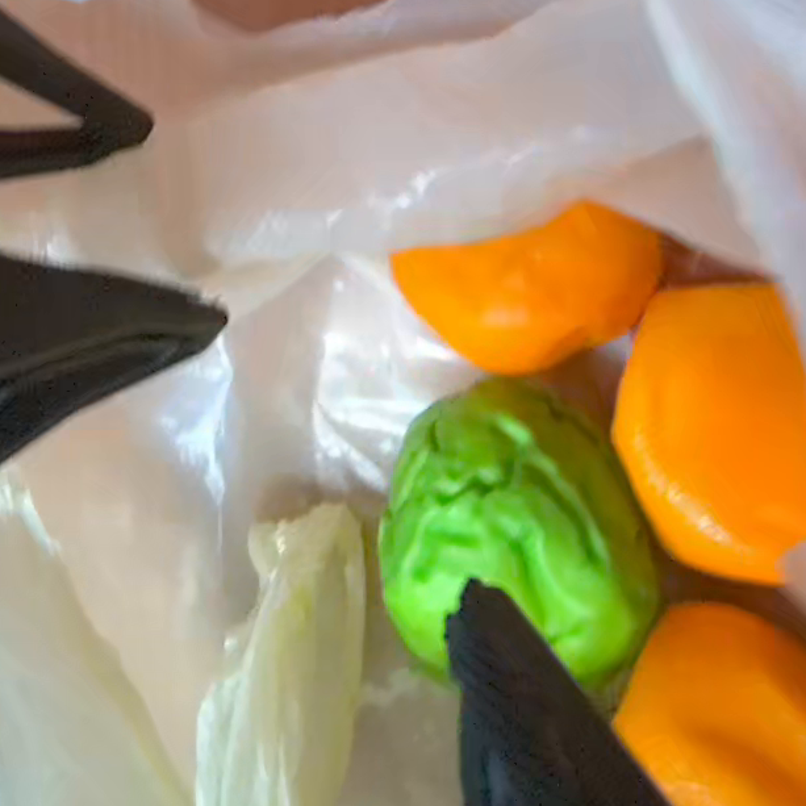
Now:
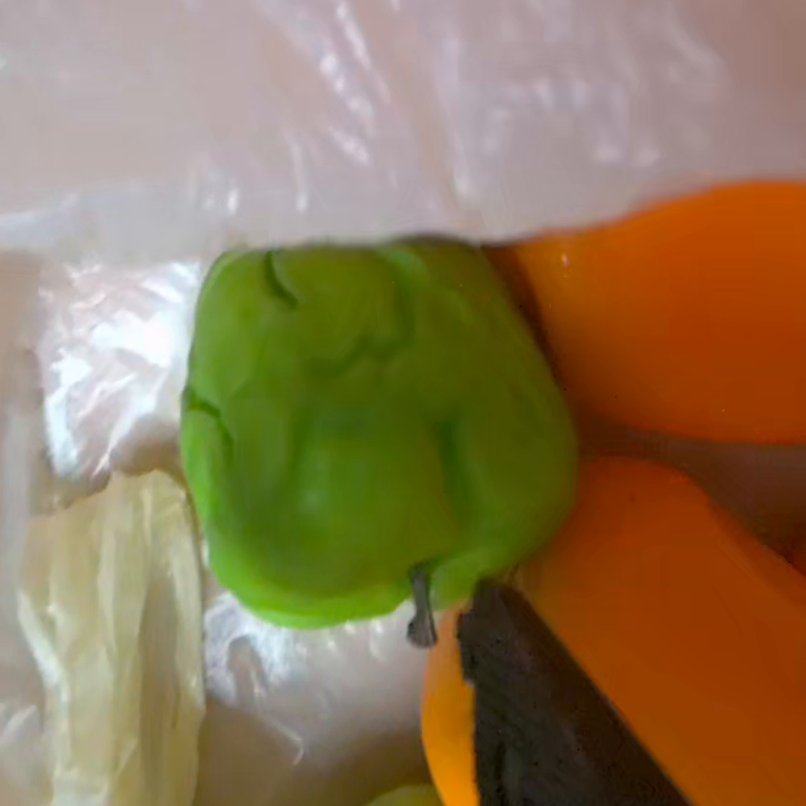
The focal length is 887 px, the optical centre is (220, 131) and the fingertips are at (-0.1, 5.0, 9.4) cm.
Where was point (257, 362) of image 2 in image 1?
[414, 482]
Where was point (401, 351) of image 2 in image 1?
[499, 489]
